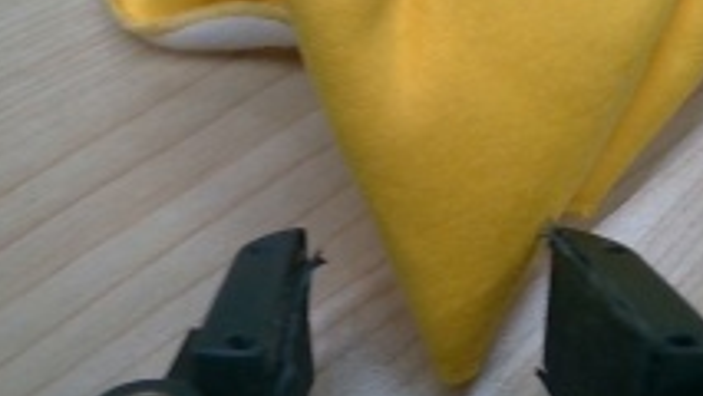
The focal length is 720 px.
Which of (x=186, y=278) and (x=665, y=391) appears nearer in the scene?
(x=665, y=391)

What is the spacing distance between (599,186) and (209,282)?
0.225 feet

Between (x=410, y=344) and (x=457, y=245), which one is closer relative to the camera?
(x=457, y=245)

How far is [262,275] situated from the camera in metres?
0.086

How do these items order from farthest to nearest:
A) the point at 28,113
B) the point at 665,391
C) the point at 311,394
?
the point at 28,113
the point at 311,394
the point at 665,391

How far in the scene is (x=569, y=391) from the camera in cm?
8.8

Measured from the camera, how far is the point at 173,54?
0.501 feet

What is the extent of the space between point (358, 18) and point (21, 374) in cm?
8.1

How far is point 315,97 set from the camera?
0.480 ft

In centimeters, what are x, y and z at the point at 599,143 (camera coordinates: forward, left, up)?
(9.6, -3.3, 0.7)

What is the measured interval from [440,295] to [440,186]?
0.046 ft

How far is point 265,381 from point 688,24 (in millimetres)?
96

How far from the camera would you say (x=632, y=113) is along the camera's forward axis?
0.108 m

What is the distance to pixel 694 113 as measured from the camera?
142 mm

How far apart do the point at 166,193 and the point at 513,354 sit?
0.228 feet

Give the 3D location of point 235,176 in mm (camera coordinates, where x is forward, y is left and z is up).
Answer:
(137, 22, 4)

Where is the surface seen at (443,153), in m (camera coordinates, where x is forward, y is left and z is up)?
(0.089, -0.011, 0.005)

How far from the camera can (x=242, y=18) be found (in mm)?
145

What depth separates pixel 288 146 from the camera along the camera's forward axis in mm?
140

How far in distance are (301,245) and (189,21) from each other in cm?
7.1

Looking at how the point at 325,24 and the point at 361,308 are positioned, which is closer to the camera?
the point at 325,24

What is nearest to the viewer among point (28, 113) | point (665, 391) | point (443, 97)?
point (665, 391)

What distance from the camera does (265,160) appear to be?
0.455 ft
